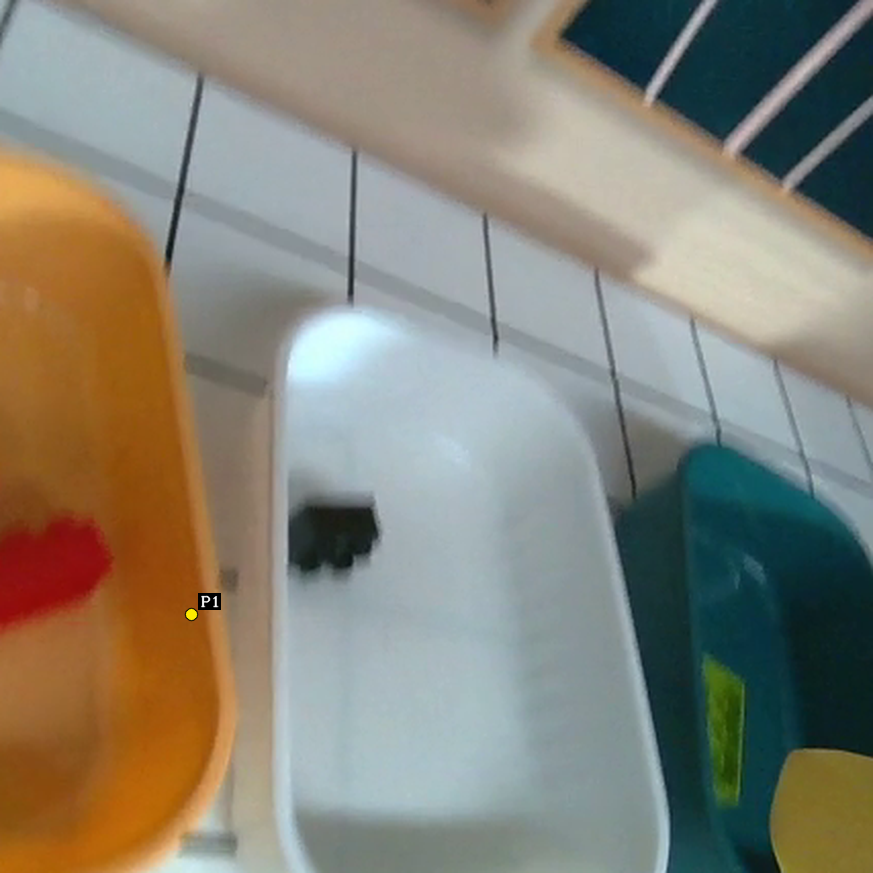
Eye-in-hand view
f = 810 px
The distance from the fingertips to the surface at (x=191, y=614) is 16.8 centimeters.
